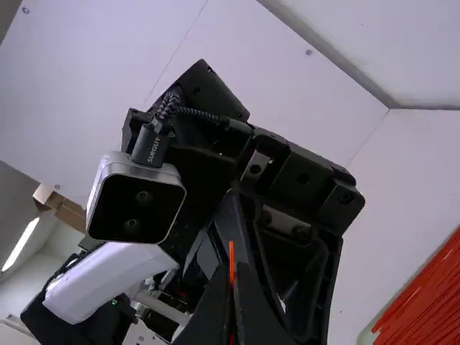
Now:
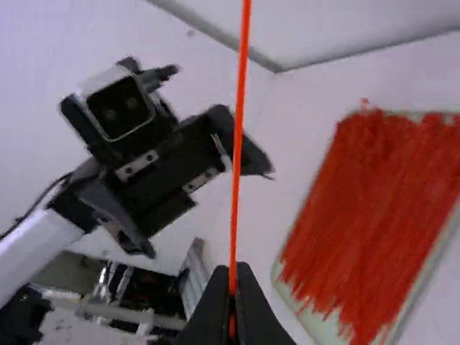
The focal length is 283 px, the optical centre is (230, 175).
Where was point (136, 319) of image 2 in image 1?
[175, 318]
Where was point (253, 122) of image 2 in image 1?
[351, 156]
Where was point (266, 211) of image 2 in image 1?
[357, 262]
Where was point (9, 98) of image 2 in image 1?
[126, 89]
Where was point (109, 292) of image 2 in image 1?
[153, 280]
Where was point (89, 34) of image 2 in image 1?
[210, 39]
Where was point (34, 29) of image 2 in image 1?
[164, 28]
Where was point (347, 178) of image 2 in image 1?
out of view
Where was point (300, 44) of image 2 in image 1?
[440, 85]
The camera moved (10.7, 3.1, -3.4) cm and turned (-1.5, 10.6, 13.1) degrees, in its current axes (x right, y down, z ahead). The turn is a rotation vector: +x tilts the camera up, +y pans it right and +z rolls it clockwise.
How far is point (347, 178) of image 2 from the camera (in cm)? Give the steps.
Match in image 1: out of view, so can't triangulate
Estimated depth: about 47.9 cm
